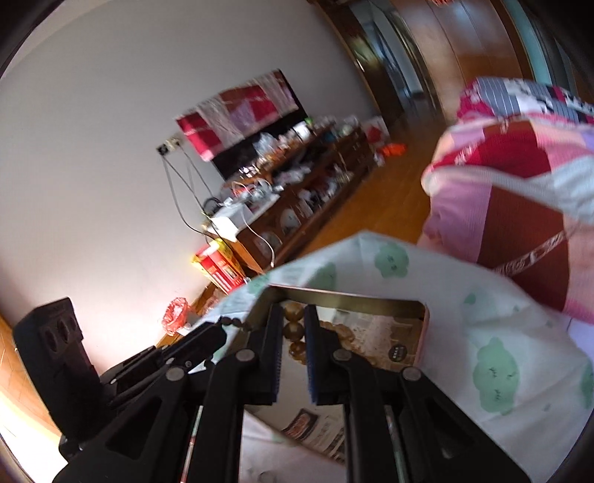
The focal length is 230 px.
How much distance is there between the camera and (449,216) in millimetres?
344

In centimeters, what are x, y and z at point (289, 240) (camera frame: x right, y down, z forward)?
(-0.1, -8.1, 140.6)

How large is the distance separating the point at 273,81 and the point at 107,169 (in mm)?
1371

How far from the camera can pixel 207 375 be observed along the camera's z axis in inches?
2.67

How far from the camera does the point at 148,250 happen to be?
1.318m

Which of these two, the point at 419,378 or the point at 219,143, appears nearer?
the point at 419,378

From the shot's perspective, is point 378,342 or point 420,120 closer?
point 378,342

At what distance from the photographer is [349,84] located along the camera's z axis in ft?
6.804

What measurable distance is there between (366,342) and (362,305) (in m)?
0.040

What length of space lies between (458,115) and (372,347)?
133.0 cm

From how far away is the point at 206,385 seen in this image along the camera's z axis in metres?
0.063

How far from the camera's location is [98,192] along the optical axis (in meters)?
1.034

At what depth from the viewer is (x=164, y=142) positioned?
1.231 m

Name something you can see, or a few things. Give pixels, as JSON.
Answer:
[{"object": "amber bead strand", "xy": [293, 327]}]

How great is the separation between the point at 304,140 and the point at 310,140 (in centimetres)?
4.7

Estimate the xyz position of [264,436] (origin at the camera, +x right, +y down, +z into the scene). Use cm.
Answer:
(-2.6, 19.4, 18.3)

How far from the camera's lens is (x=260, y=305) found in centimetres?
28.8

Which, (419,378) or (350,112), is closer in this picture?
(419,378)
